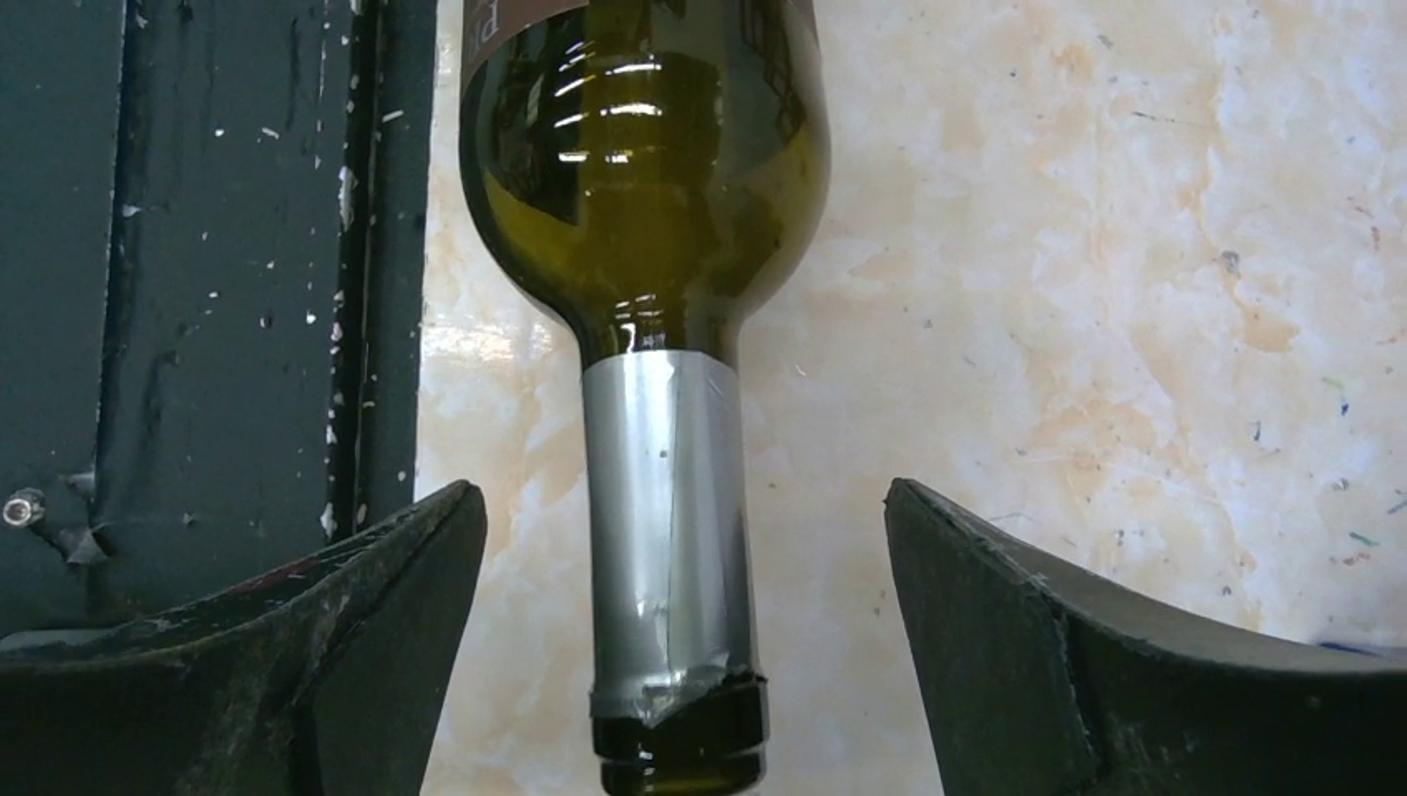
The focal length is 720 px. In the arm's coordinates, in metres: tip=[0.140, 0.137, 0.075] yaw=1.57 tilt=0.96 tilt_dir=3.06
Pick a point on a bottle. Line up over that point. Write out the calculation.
Bottle: at (647, 133)
Spot straight below the gripper: (684, 501)
Gap right in the image ≈ -0.010 m
Gap up in the image ≈ 0.061 m
Image right, in the arm's axes = (cos(yaw), sin(yaw)) = (cos(1.57), sin(1.57)) = (0.001, 1.000)
Image up, in the arm's axes = (-sin(yaw), cos(yaw)) = (-1.000, 0.001)
Move = gap right × image right + gap up × image up = -0.010 × (0.001, 1.000) + 0.061 × (-1.000, 0.001) = (-0.061, -0.010) m
Target = tip + move = (0.140, 0.137) + (-0.061, -0.010) = (0.079, 0.127) m
Distance to move = √((-0.061)² + (-0.010)²) = 0.062 m
Already lined up (within 0.02 m)? 0.062 ≥ 0.02, so no
